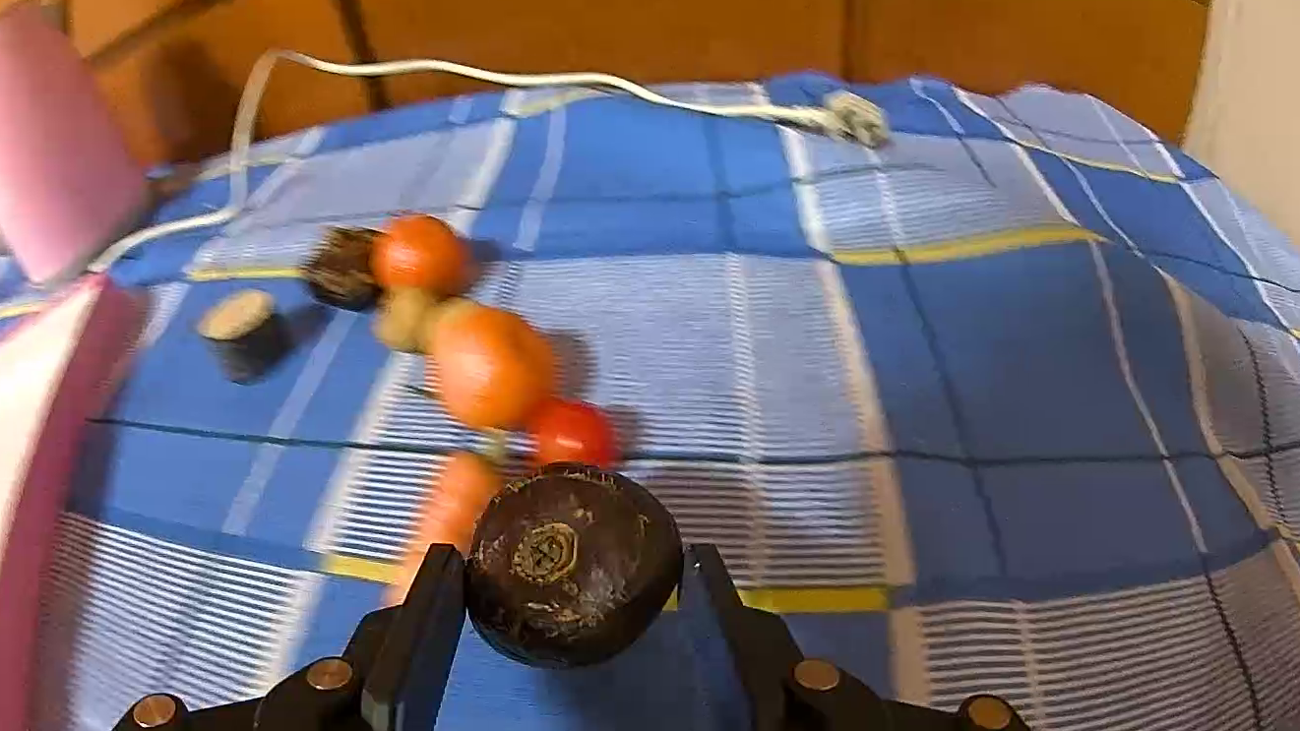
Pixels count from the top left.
Query: Were the wrist camera rolled upside down about its lens axis, would the dark round fruit near [575, 560] show up to the left or right of the pink kettle? Format: JSON
Result: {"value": "left"}
Query: Which side of centre would the pink kettle appear on in a copy of this photo wrongly mirrored left-to-right twice, left or right? Format: JSON
Result: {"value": "left"}
